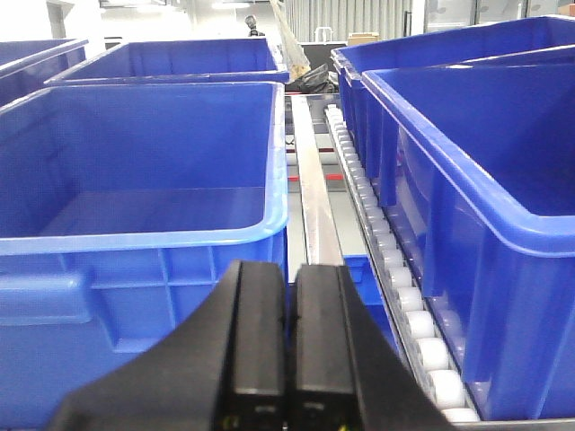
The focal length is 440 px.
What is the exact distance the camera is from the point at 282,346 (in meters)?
0.088

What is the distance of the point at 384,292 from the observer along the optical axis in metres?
0.474

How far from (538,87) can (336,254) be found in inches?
16.30

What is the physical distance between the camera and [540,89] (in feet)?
2.094

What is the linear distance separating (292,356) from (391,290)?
0.406 m

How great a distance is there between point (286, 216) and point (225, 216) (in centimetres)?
33.0

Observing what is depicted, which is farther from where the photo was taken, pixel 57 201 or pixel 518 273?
pixel 57 201

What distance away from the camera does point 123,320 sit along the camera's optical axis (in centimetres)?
25.4

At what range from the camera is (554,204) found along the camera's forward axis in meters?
0.597

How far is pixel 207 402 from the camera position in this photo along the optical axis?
6.3 centimetres

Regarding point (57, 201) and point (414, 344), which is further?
point (57, 201)

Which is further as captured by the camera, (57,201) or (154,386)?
(57,201)

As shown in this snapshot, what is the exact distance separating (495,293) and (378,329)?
0.222 metres

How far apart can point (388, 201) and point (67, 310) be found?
0.435 metres

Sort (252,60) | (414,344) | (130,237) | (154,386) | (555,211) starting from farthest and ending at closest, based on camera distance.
1. (252,60)
2. (555,211)
3. (414,344)
4. (130,237)
5. (154,386)

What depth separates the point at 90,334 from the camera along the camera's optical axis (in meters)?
0.252

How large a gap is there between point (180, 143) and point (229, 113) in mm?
83

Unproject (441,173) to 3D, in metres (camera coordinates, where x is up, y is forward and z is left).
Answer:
(0.017, 0.350, -0.130)

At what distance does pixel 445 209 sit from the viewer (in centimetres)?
35.6

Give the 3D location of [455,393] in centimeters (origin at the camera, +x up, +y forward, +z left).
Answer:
(-14.9, 33.3, -13.4)

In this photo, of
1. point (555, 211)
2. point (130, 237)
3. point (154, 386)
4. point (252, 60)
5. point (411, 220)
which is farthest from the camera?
point (252, 60)

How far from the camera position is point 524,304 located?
0.262m

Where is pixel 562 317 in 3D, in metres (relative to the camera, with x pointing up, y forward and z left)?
(-0.074, 0.267, -0.172)
